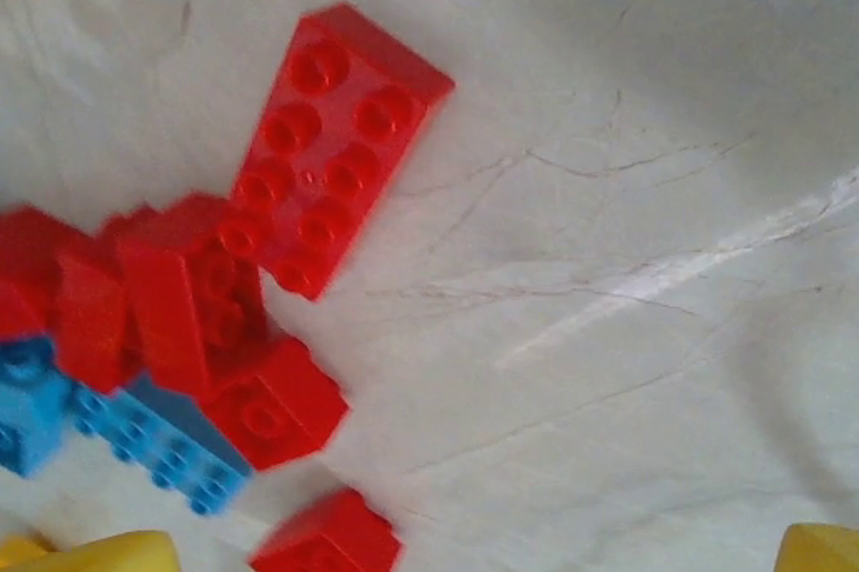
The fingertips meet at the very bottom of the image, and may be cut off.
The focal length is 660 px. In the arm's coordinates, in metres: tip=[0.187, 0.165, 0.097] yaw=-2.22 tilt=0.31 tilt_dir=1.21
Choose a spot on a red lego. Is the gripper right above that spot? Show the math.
Red lego: pixel (351, 99)
Spot straight below the gripper: (575, 277)
Gap right in the image ≈ -0.046 m
Gap up in the image ≈ 0.046 m
Image right, in the arm's axes = (cos(yaw), sin(yaw)) = (cos(-2.22), sin(-2.22)) = (-0.605, -0.797)
Image up, in the arm's axes = (-sin(yaw), cos(yaw)) = (0.797, -0.605)
Move = gap right · image right + gap up · image up = -0.046 · (-0.605, -0.797) + 0.046 · (0.797, -0.605) = (0.064, 0.009) m
New position = tip + move = (0.187, 0.165) + (0.064, 0.009) = (0.251, 0.174) m
Distance to move = √(0.064² + 0.009²) = 0.065 m
Lined up (within 0.02 m)? 0.065 ≥ 0.02, so no
